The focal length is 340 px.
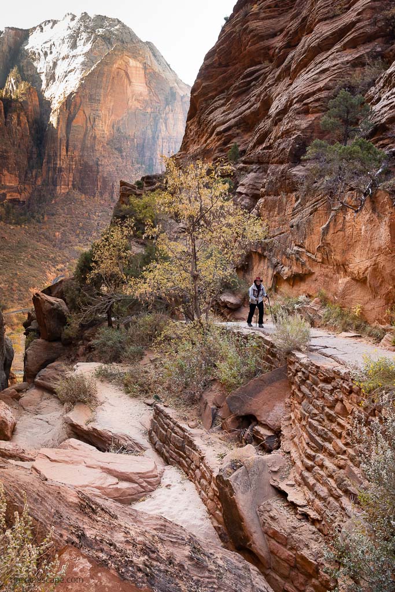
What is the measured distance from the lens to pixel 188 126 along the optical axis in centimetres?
3444

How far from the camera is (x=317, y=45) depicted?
657 inches

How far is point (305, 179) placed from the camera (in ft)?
41.2

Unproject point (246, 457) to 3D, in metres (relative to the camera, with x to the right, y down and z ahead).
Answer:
(0.73, 2.44, 5.10)

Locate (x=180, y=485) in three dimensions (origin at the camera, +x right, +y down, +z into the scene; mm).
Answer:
(-312, 3519, 6270)

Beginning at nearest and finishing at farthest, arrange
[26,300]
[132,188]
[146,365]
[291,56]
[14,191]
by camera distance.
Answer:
[146,365] < [291,56] < [132,188] < [26,300] < [14,191]

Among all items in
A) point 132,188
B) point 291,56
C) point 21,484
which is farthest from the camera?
point 132,188

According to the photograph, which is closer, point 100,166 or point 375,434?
point 375,434

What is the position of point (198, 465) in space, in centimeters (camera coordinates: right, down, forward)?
(1, 311, 618)

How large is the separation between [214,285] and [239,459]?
6.47 m

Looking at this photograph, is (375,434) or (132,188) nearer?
(375,434)

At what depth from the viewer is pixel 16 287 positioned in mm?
41125

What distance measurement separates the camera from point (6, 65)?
251 ft

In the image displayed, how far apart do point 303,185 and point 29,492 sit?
12.7 m

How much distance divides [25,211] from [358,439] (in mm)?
67930

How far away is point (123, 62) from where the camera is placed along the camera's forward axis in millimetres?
76875

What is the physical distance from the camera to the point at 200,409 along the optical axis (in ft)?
25.3

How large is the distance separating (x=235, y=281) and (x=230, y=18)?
2850 cm

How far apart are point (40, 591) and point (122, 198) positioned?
31.3 m

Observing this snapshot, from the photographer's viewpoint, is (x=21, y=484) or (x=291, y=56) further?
(x=291, y=56)

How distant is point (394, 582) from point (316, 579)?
1.14 meters

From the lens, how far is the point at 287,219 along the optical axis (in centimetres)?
1346

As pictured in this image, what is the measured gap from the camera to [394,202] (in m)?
7.46
